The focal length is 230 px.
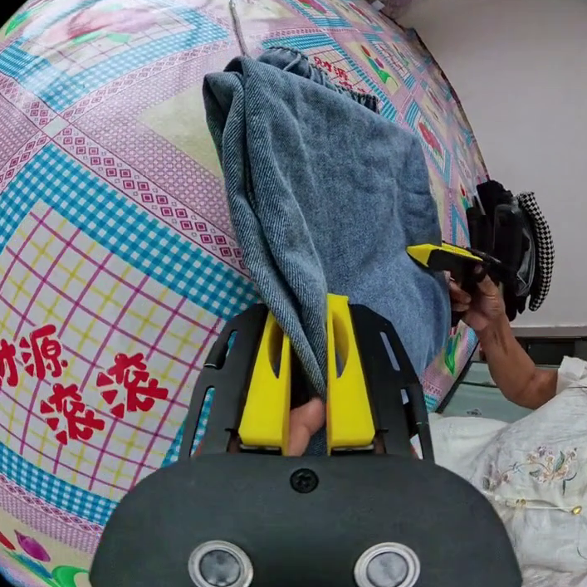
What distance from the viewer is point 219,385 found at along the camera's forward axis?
76 millimetres

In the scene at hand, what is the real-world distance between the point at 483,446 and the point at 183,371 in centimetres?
50.9

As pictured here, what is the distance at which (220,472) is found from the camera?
0.151ft

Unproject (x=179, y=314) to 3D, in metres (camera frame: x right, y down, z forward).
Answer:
(-0.076, 0.013, 0.146)

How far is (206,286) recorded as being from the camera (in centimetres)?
15.8

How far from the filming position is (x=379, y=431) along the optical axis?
6.1 cm

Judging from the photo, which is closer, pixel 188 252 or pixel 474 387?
pixel 188 252

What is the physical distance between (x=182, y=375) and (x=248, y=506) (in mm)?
122

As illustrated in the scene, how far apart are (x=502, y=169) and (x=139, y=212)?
5.566 ft

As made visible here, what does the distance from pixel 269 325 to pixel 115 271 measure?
0.355ft

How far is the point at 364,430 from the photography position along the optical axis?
61 millimetres

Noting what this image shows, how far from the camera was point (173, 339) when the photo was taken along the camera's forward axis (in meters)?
0.141

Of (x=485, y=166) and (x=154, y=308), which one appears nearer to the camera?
(x=154, y=308)

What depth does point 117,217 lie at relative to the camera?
125 mm

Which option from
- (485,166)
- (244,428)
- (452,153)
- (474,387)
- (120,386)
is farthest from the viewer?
(474,387)

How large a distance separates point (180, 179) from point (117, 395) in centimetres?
15.4

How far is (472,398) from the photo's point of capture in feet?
6.606

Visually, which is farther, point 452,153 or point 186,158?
point 452,153

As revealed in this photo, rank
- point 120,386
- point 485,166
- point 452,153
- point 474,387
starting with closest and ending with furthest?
point 120,386 → point 452,153 → point 485,166 → point 474,387

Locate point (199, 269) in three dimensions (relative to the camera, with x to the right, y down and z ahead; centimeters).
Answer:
(-6.6, -1.7, 15.6)

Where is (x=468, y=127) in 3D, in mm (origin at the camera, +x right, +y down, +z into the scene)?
(1078, -1075, 984)

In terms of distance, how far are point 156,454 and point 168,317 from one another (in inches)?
3.83

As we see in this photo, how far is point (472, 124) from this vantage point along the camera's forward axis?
3.154 feet
